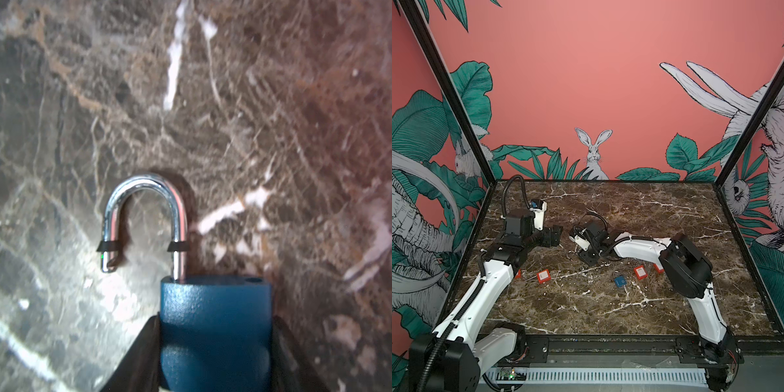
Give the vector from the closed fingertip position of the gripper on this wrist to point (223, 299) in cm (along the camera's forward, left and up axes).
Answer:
(-1.2, -0.4, 1.6)

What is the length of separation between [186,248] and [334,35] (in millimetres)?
115

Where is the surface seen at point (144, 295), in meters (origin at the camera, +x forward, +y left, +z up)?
(0.102, 0.023, -0.043)

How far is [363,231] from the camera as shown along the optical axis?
0.093 metres

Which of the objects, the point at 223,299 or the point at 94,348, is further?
the point at 94,348

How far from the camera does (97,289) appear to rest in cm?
10.4

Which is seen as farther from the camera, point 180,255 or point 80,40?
point 80,40

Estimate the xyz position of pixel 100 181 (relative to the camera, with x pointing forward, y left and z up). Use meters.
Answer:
(0.108, 0.044, 0.006)

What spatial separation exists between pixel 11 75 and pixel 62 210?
0.068 m

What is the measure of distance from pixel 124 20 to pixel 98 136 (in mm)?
55

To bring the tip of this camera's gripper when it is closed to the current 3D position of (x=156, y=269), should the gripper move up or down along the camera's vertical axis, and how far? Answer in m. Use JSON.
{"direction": "up", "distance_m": 0.021}

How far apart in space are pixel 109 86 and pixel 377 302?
154mm

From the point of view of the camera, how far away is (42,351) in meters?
0.105

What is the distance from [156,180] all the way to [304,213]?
68mm

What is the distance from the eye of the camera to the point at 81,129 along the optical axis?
11.1cm

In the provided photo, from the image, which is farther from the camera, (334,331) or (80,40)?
(80,40)

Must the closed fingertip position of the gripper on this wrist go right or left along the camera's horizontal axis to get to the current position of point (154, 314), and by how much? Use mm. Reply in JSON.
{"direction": "left", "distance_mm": 25}

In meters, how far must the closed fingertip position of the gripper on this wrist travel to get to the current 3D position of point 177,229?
0.042

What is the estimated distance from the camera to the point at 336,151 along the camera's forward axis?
9.7cm

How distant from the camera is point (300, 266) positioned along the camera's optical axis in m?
0.095

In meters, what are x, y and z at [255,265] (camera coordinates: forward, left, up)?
(0.097, -0.027, -0.029)

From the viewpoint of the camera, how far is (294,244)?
9.6 cm

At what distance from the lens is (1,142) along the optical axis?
0.377 feet

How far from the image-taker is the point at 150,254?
103mm

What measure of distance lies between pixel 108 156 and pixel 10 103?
5.5 cm
